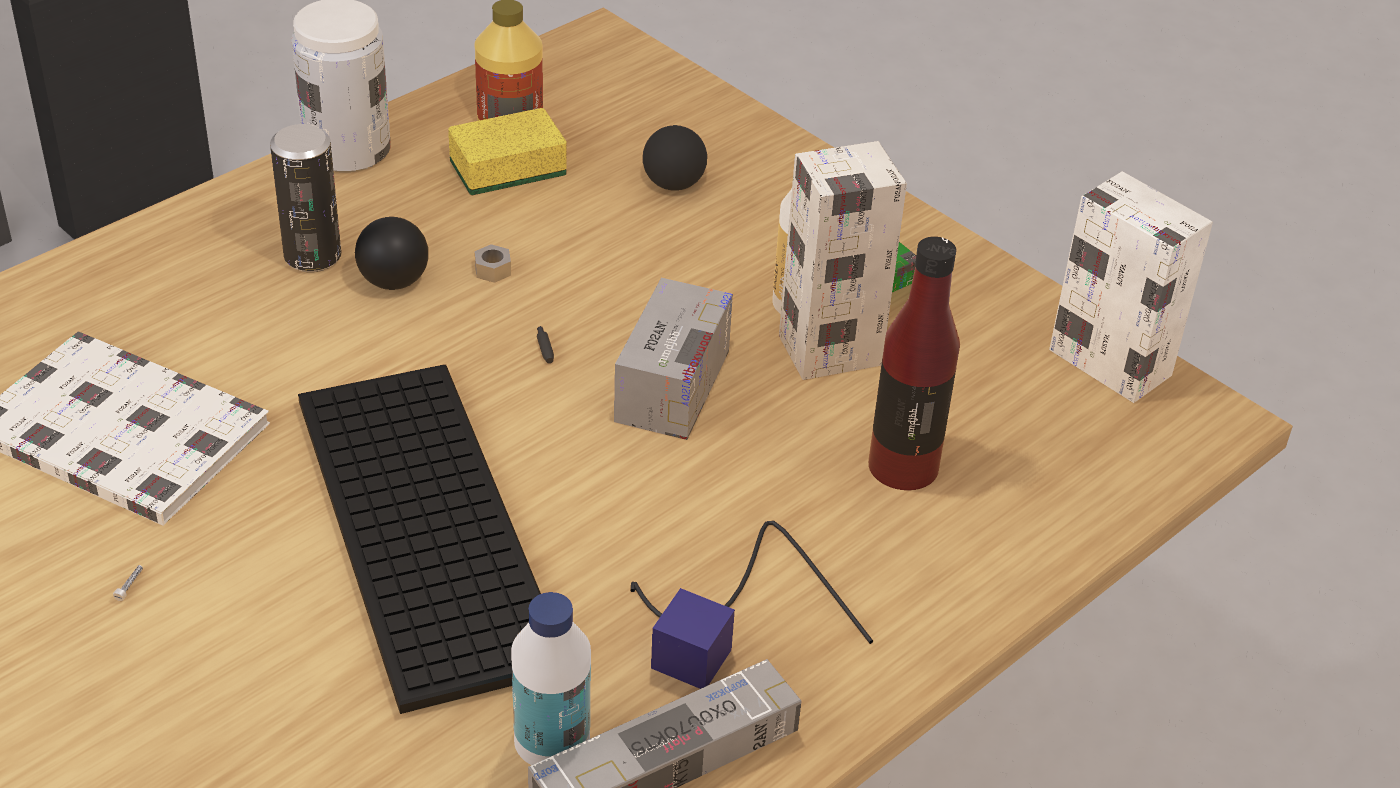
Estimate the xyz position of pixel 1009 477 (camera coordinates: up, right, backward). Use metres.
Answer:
(-0.070, 0.261, -1.671)

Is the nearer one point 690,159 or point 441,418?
point 441,418

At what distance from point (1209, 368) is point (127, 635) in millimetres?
1881

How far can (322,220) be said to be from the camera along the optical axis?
179.9 cm

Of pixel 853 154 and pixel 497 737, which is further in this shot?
pixel 853 154

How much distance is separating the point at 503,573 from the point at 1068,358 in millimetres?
569

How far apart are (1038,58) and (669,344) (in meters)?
2.071

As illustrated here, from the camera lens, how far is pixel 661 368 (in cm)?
165.3

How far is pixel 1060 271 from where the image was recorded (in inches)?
122.05

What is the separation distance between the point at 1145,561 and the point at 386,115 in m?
1.237

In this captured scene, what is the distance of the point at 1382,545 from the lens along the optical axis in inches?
105.41

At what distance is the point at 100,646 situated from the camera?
1.490 metres

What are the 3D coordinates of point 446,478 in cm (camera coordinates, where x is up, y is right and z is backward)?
(-6.9, -20.7, -161.7)

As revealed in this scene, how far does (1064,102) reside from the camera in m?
3.462

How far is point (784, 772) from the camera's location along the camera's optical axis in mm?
1430

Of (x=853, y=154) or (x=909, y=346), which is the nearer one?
(x=909, y=346)

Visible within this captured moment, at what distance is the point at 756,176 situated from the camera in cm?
198.1
